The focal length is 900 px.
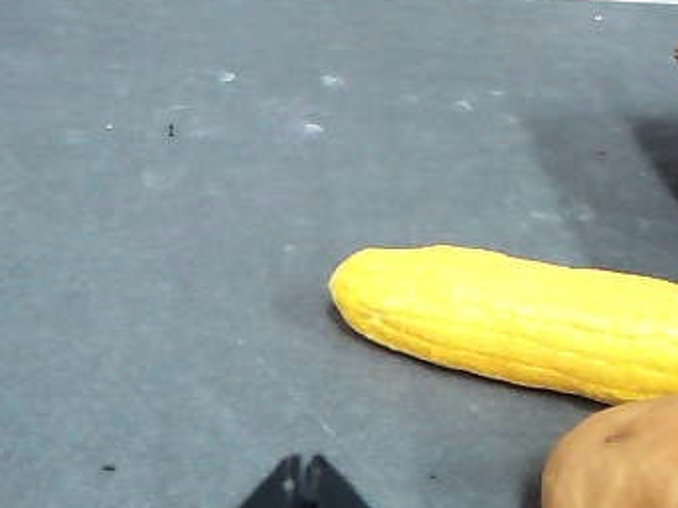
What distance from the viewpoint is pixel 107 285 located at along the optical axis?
35.8cm

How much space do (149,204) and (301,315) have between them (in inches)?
4.20

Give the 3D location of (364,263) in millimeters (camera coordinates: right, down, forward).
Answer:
(9, 4, 331)

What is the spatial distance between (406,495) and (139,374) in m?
0.104

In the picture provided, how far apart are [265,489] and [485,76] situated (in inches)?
20.04

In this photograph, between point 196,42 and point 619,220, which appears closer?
point 619,220

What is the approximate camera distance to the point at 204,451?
0.284 metres

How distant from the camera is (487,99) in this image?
0.557 m

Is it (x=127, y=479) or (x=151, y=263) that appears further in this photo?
(x=151, y=263)

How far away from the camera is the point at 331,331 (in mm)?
346

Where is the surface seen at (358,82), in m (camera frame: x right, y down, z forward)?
(0.012, -0.106, 0.565)

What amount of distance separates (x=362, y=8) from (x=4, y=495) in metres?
0.514

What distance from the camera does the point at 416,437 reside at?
0.982 ft

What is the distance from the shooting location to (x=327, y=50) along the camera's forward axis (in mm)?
609

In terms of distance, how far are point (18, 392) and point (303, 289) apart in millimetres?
121

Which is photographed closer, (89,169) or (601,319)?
(601,319)

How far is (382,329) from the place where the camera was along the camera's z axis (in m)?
0.324

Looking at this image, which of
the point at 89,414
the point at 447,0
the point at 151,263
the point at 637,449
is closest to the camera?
the point at 637,449

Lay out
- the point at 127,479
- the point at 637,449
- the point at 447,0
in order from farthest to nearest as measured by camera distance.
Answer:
the point at 447,0 → the point at 127,479 → the point at 637,449

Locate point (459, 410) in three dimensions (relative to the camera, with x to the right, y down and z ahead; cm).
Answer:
(4.2, 5.5, 31.4)

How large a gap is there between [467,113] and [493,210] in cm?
11.5

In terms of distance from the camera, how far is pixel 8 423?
0.287m

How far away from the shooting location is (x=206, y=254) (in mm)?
383
